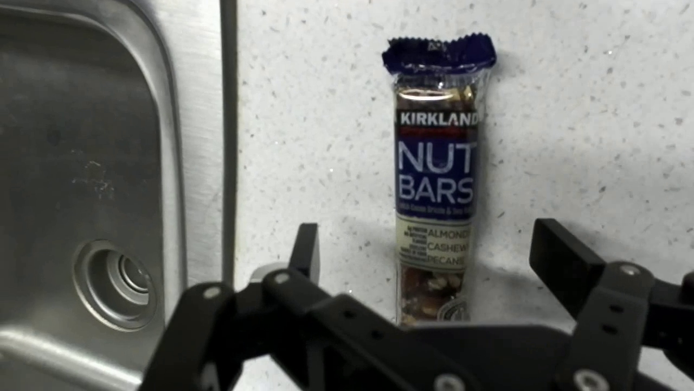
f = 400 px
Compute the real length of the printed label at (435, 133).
About 6.6cm.
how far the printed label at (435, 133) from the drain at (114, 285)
About 43.7cm.
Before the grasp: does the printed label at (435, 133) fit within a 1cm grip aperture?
No.
